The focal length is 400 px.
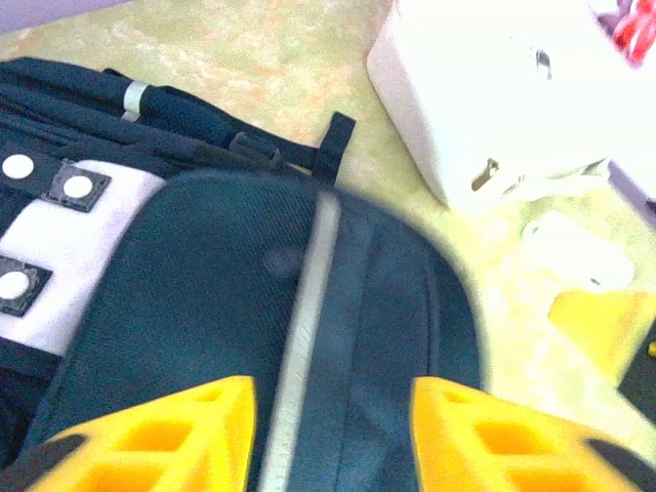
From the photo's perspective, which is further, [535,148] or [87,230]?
[535,148]

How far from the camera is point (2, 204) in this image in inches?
8.29

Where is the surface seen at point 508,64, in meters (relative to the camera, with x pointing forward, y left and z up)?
(0.385, -0.175, 0.175)

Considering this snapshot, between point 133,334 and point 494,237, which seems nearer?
point 133,334

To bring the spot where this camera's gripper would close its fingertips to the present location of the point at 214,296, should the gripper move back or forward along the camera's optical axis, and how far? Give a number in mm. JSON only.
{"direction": "forward", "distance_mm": 102}

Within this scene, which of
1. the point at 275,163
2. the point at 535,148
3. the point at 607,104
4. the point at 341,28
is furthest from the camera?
the point at 341,28

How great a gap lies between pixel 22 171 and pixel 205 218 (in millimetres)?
102

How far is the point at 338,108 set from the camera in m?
0.429

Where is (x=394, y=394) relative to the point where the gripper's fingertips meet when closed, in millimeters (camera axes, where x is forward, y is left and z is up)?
(103, -31, -43)

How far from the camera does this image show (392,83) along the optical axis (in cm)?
41.9

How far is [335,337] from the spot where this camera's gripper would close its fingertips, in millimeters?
99

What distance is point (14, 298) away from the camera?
0.194m

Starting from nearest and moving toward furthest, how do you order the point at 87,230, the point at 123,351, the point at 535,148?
1. the point at 123,351
2. the point at 87,230
3. the point at 535,148

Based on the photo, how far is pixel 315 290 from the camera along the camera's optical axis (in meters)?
0.196

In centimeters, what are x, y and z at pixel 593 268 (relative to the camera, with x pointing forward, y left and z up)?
(42.7, -28.5, -2.4)

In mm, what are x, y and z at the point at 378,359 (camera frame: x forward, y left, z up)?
(201, -25, -57)

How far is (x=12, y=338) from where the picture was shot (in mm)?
190

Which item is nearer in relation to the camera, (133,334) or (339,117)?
(133,334)

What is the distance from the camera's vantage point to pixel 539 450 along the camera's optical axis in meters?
0.066

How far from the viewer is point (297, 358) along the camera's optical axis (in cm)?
18.3

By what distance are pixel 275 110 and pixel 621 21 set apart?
1.350ft

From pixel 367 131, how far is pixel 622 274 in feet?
1.034

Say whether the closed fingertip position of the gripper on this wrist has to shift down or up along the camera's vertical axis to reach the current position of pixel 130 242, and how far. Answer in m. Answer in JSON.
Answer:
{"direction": "up", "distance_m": 0.031}

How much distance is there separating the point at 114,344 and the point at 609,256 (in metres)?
0.475

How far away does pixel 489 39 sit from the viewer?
0.391m

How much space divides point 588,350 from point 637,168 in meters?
0.504
